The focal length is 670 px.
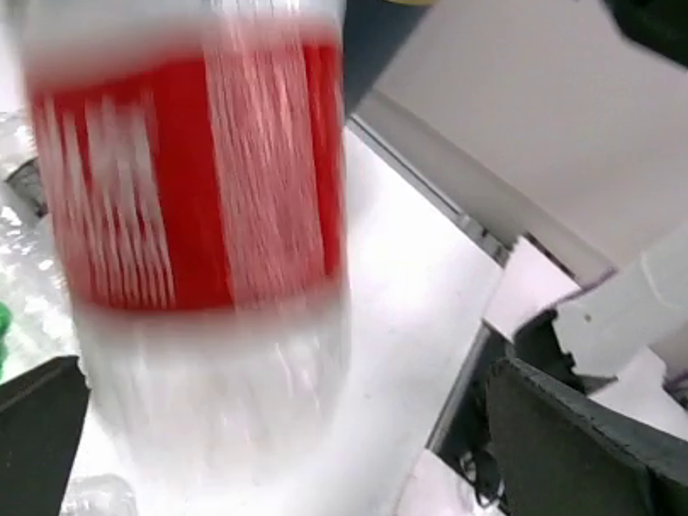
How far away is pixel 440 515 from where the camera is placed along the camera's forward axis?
0.584 meters

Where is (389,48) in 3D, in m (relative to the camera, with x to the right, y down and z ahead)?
(0.040, -0.185, 0.603)

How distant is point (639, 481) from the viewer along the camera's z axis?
8.1 cm

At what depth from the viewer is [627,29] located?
27.0 cm

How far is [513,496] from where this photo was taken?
5.15 inches

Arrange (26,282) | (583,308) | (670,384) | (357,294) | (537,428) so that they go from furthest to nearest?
(670,384) > (357,294) > (583,308) > (26,282) > (537,428)

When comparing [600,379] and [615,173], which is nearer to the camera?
[600,379]

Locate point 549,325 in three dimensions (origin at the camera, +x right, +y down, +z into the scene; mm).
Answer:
(182, 60, 596)

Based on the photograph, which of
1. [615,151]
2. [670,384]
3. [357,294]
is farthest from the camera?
[670,384]

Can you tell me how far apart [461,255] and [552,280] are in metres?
0.148

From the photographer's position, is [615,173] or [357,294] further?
[615,173]

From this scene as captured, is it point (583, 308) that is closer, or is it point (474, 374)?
point (583, 308)

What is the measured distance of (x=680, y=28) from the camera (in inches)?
10.53

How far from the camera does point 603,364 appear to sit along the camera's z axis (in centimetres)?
56.1

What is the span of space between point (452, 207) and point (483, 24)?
226 mm

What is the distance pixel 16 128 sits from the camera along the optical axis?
505mm

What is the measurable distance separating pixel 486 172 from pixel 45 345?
24.25 inches

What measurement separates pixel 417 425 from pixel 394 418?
0.025 metres

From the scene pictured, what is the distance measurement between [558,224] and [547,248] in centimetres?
3.8

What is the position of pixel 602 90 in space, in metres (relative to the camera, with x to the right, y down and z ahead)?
(0.300, -0.193, 0.799)

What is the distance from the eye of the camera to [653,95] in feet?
2.553

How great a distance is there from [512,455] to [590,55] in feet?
2.457

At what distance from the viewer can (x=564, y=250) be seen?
0.911 m
